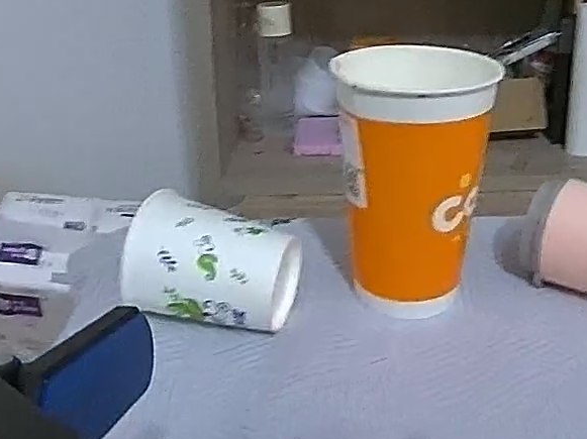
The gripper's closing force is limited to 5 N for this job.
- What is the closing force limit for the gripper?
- 5 N
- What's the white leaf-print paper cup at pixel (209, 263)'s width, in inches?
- 2.3 in.
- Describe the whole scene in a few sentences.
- Several cups are on a table covered with a pale cloth, some upright and some lying on their sides. White packets with purple markings are at the left, and a wooden shelf with assorted items stands behind. Part of a dark blue and black gripper shows at the lower left.
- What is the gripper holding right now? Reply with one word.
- Nothing
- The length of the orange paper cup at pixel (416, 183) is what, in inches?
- 5.6 in.
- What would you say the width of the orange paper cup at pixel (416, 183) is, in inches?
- 2.8 in.
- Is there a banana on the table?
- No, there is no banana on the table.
